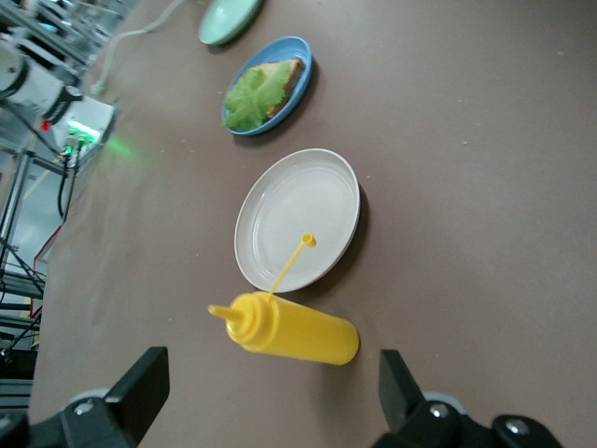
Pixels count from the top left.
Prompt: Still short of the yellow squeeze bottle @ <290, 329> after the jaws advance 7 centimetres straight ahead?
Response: yes

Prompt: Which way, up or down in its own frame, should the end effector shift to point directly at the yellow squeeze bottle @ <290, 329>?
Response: down

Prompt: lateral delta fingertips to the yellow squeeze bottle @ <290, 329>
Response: 0.4 centimetres to the right

